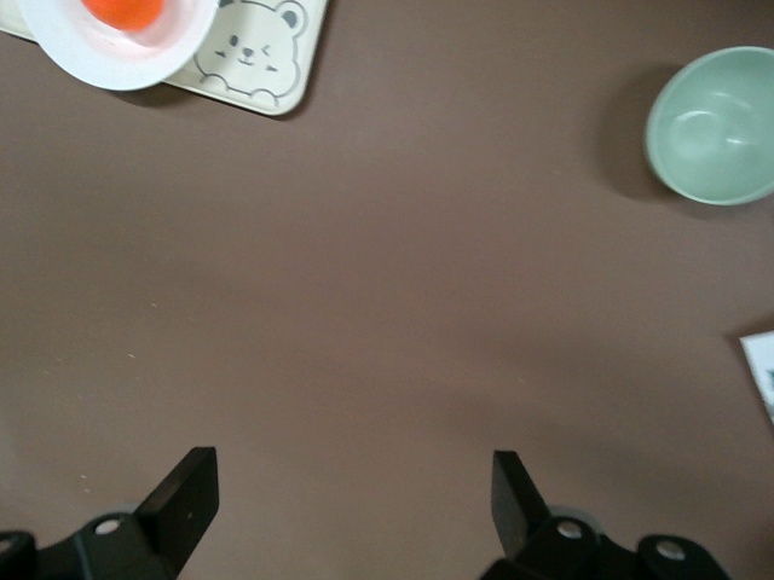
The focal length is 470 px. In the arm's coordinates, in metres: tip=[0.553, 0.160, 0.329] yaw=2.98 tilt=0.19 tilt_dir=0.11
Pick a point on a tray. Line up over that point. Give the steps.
Tray: pixel (250, 63)
Going straight down, the gripper lands at: (434, 296)
Gap right in the picture ≈ -0.189 m
Gap up in the picture ≈ 0.239 m
Picture right, in the arm's axes = (cos(yaw), sin(yaw)) = (cos(2.98), sin(2.98)) = (-0.987, 0.161)
Picture up, in the arm's axes = (-sin(yaw), cos(yaw)) = (-0.161, -0.987)
Move = gap right · picture right + gap up · picture up = -0.189 · (-0.987, 0.161) + 0.239 · (-0.161, -0.987) = (0.148, -0.266) m
New position = tip + move = (0.553, 0.160) + (0.148, -0.266) = (0.701, -0.106) m
Distance to move = √(0.148² + (-0.266)²) = 0.304 m
Already lined up (within 0.02 m)? 0.304 ≥ 0.02, so no
